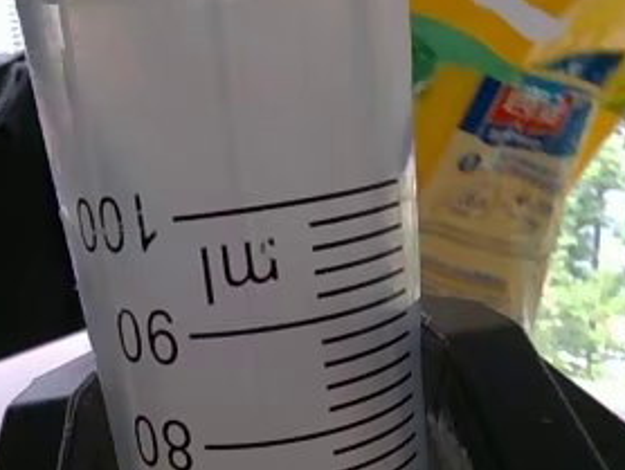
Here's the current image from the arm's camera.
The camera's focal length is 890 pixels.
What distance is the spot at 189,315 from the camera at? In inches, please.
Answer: 3.0
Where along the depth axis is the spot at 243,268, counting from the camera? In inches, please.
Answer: 3.0
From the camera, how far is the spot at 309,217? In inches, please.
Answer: 3.0
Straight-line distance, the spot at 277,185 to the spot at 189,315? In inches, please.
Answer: 0.5
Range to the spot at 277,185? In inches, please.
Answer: 3.0
